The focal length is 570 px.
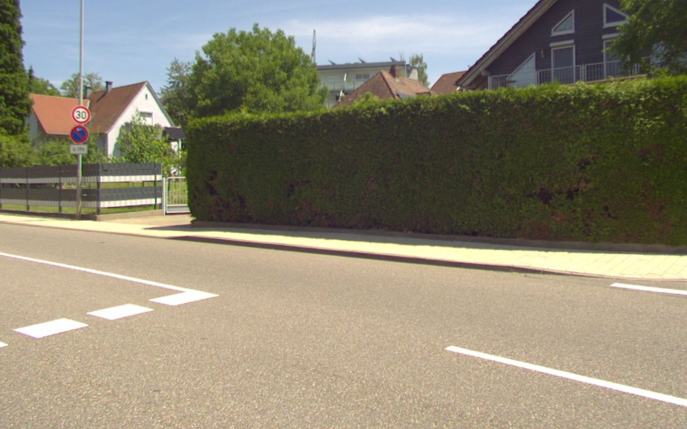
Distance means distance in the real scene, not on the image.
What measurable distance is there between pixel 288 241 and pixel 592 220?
5.61 m

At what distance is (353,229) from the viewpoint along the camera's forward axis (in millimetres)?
12043

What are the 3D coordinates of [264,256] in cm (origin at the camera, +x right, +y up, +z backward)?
(-142, -72, -1037)

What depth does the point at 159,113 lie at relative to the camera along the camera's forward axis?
49.3 m

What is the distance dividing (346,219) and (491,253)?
3454 mm

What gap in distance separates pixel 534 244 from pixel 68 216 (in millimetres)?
15467

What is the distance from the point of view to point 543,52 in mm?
22787

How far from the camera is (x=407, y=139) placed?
1101 centimetres

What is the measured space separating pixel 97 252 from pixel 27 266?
192cm

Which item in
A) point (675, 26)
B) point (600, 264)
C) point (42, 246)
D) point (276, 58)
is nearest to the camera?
point (600, 264)

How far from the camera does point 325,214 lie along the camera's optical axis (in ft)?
40.7

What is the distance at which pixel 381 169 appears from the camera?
1146cm

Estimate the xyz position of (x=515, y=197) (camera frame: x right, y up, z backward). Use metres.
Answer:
(2.98, 0.30, -10.01)

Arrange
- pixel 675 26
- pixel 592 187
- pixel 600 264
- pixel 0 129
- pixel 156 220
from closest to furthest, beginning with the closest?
pixel 600 264 → pixel 592 187 → pixel 675 26 → pixel 156 220 → pixel 0 129

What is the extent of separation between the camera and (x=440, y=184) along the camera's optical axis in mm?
10694

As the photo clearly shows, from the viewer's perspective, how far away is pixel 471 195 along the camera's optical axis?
1037cm

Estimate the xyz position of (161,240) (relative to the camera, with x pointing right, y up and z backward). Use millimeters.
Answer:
(-4154, -561, -13184)

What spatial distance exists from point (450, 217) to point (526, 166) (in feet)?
5.39

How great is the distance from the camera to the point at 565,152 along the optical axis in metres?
9.58

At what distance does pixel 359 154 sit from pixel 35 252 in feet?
22.2

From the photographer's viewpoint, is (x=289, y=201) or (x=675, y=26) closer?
(x=289, y=201)

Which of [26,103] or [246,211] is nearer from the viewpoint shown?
[246,211]

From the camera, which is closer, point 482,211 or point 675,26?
point 482,211
